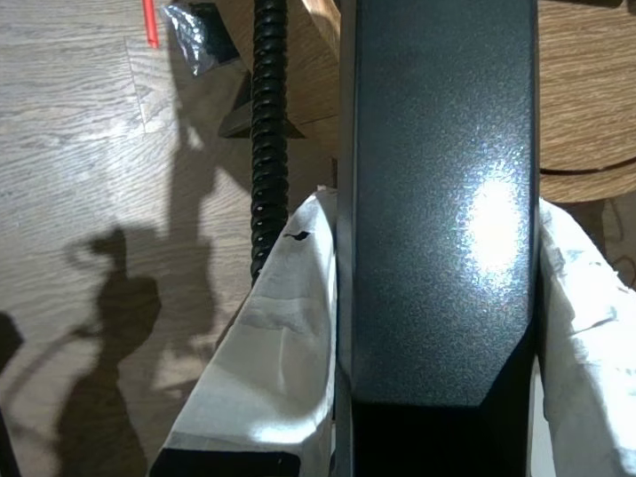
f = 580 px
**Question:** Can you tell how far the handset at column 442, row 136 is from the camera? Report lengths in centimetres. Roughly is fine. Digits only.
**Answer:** 9

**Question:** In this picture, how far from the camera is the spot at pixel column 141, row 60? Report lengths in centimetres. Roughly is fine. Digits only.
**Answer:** 83

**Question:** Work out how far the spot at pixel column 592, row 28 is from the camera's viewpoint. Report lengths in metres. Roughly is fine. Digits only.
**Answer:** 0.35

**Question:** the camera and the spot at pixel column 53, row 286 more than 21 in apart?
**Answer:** Yes

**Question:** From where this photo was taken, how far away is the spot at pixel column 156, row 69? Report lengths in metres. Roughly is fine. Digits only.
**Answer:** 0.84

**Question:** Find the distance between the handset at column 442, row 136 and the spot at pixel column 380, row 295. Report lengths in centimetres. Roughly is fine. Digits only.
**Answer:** 3

